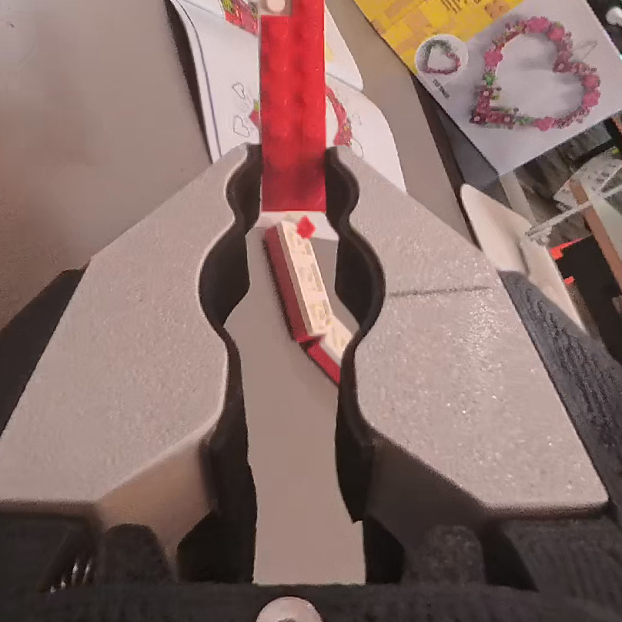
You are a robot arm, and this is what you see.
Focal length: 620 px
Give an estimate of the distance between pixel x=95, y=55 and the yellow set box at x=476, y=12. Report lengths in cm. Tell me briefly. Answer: The straight-line distance between pixel x=95, y=55 and the yellow set box at x=476, y=12 is 36.0 centimetres.
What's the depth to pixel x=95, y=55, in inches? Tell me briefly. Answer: From the lens, pixel x=95, y=55 is about 8.6 inches away.
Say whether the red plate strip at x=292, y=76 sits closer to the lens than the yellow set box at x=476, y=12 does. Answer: yes
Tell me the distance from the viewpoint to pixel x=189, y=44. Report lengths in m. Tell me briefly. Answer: Pixel x=189, y=44 lies at roughly 0.256 metres from the camera.
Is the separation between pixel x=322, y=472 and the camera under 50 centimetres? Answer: yes
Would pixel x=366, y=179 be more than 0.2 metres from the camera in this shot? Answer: no
